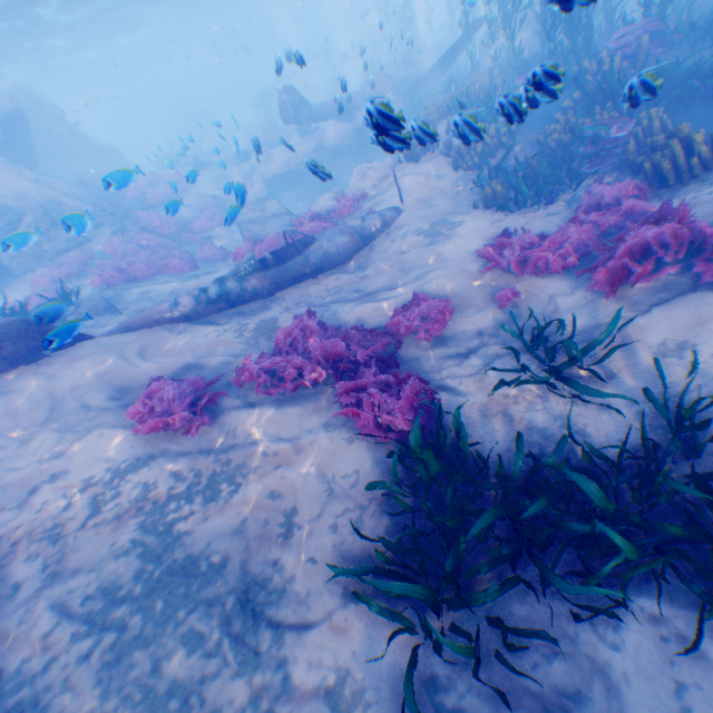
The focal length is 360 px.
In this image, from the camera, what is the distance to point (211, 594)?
165 inches

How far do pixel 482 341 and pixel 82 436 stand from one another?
272 inches

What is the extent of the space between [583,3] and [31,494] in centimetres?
1004

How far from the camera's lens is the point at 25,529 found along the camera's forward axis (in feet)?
16.6

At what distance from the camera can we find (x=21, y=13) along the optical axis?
76.4ft

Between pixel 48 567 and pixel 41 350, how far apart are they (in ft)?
15.6

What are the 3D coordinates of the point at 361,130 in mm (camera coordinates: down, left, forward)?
(-12043, -268, 19031)

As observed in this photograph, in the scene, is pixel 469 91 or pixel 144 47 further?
pixel 144 47

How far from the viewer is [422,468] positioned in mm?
4324

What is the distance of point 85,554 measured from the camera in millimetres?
4664

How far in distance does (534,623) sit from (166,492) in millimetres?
4807

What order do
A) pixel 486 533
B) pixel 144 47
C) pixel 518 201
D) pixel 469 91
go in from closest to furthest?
pixel 486 533
pixel 518 201
pixel 469 91
pixel 144 47

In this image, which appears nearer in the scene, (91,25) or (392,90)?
(392,90)

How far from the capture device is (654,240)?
520cm

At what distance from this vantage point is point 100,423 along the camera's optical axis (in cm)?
611

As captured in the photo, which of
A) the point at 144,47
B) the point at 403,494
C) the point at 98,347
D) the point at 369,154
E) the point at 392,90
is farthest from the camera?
the point at 144,47

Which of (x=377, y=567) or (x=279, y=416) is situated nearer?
(x=377, y=567)

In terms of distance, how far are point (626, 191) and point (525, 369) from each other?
4.79 meters

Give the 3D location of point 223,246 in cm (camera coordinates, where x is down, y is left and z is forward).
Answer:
(-482, 585, 1567)

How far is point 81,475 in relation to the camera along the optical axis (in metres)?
5.49

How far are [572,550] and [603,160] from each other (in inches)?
330

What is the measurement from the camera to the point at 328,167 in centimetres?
2216

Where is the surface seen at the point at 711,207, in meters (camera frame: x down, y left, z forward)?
(-2.31, -5.52, 5.55)
